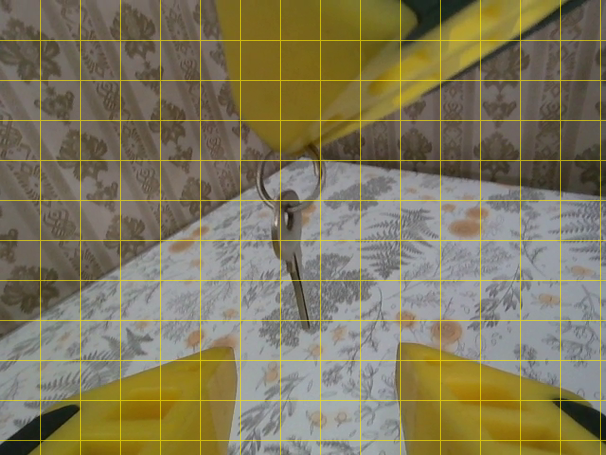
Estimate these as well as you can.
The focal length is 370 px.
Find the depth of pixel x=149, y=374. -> 7.6cm.
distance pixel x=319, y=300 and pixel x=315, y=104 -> 36.7cm.
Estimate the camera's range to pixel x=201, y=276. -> 49.1cm.
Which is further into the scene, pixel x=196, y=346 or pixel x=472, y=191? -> Pixel x=472, y=191.
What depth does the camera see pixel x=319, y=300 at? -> 41.0cm.
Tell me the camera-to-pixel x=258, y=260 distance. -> 49.9cm.
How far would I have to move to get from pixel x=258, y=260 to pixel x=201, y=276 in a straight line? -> 7.8cm.
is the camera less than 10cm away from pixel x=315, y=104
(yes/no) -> Yes.
